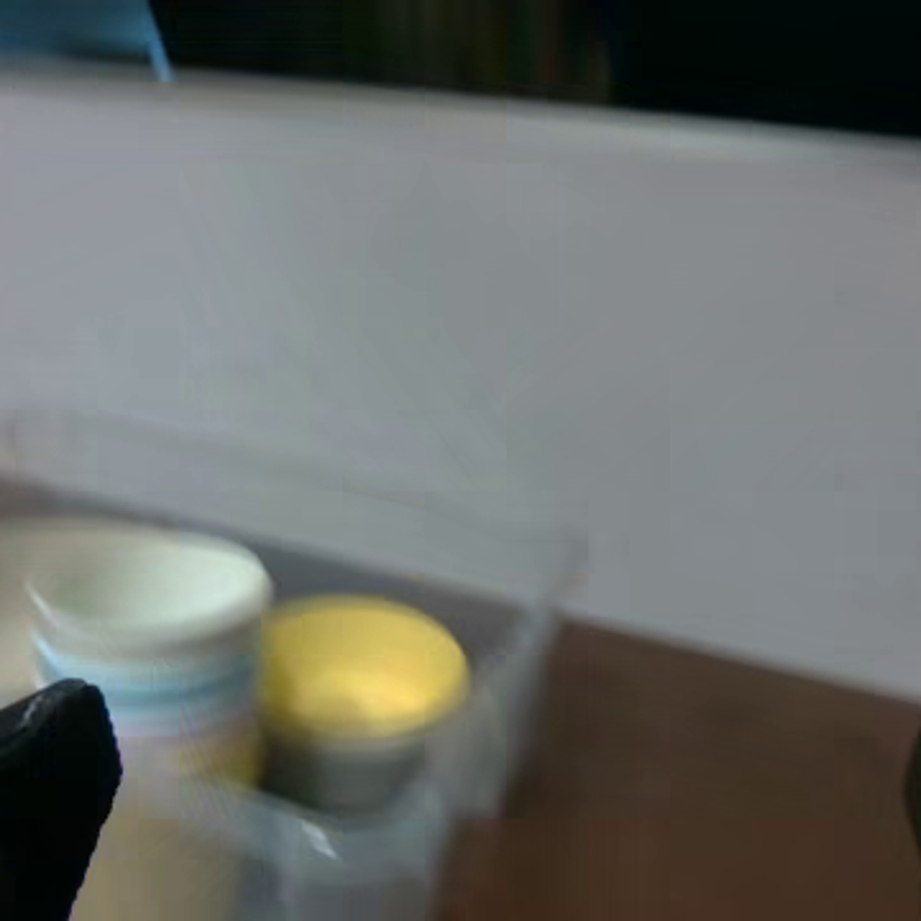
Sideways distance, fingertips to the yellow bowl at 362,679 (inches)? Tell me briefly.
2.9 inches to the left to line up with the yellow bowl at 362,679.
The yellow bowl at 362,679 is how far from the camera (inches)? Tell me briefly.
Maybe 17.3 inches.
